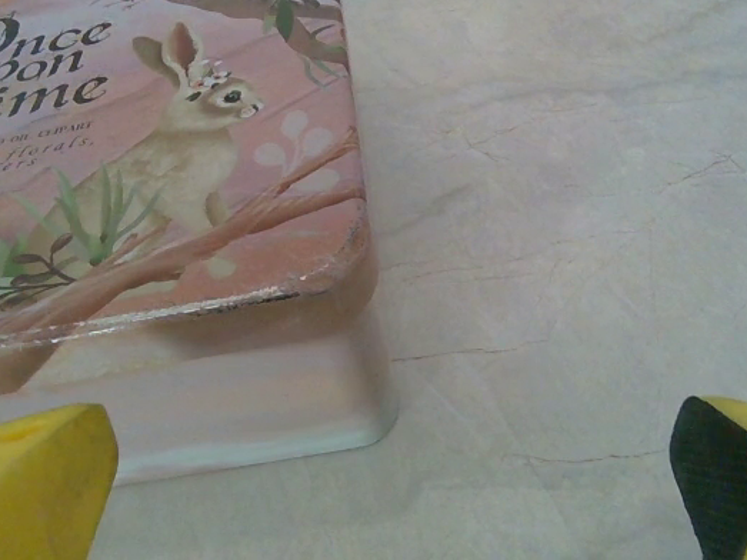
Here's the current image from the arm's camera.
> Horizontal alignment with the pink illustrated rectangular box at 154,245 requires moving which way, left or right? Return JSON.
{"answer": "left"}
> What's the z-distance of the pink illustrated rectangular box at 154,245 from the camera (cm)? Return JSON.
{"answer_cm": 10.4}
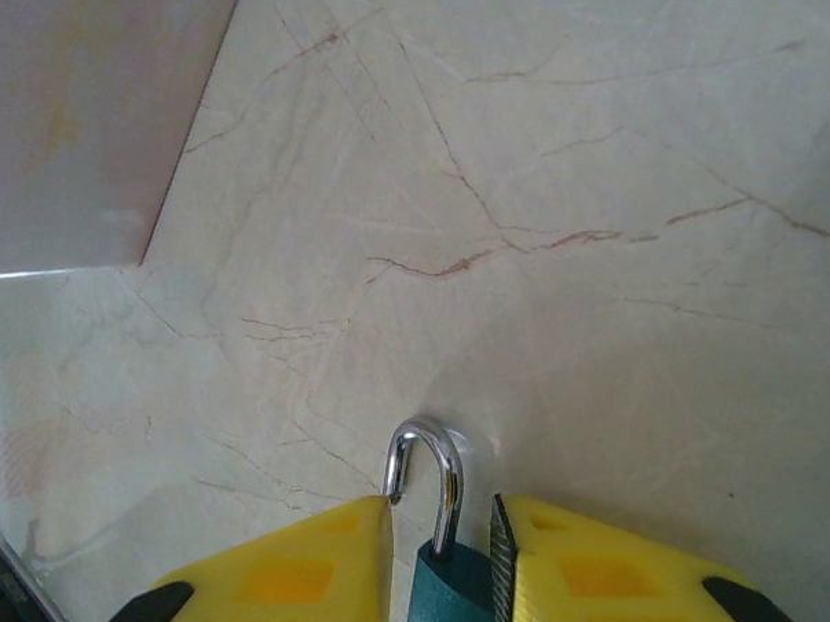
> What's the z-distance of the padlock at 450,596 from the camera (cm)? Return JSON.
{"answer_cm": 9.6}
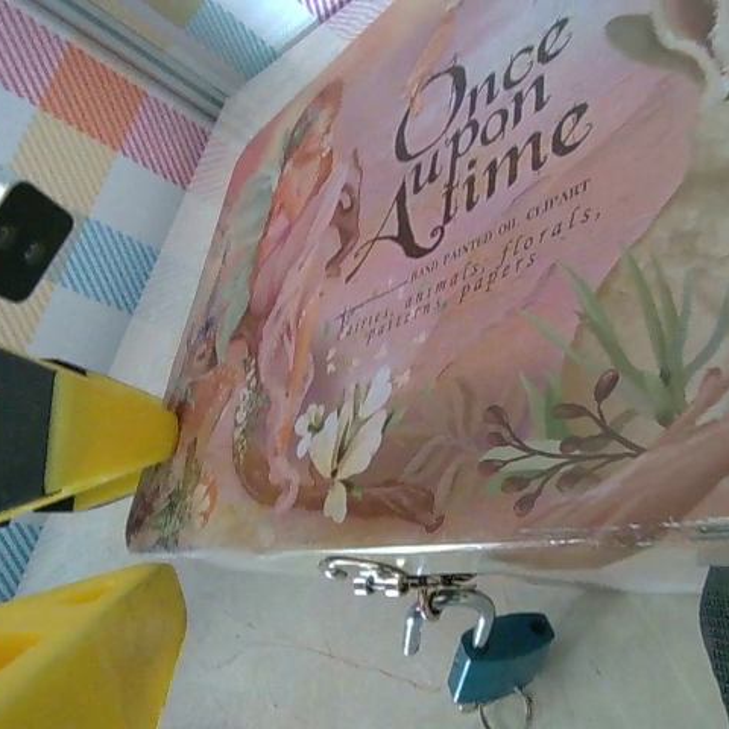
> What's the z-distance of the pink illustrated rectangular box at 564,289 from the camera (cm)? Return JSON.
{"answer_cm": 9.5}
